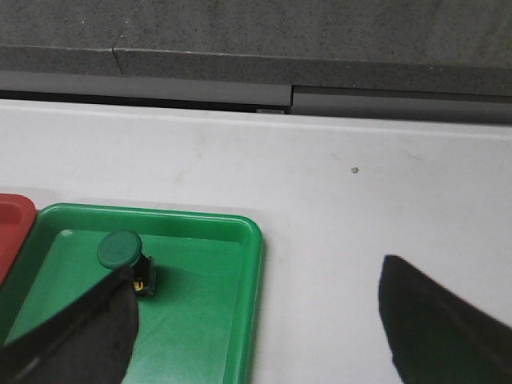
<question>Would turning the camera right swing it away from or toward the green button located at (120,248)?</question>
<answer>away from</answer>
<question>Is the green button located at (120,248) closer to the image's right edge than to its left edge?</question>
<answer>no</answer>
<question>Which way, left or right, should the red tray located at (17,208) be pushed, as seen from the camera, to bring it to the middle of the picture?</question>
<answer>right</answer>
